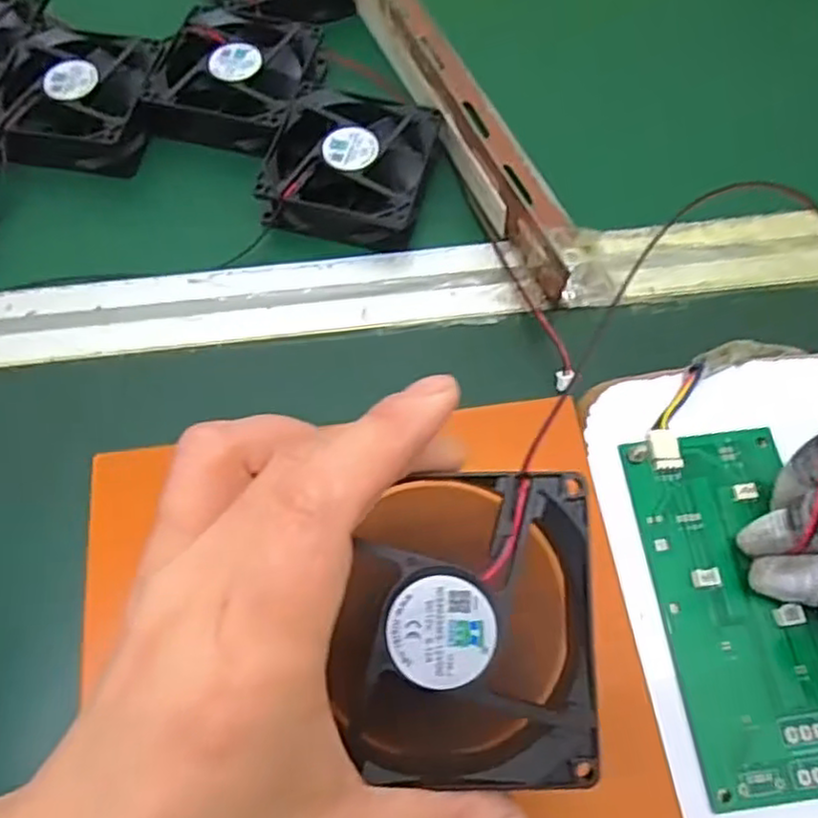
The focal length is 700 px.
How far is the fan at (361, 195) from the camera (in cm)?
36.5
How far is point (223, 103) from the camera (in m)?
0.378
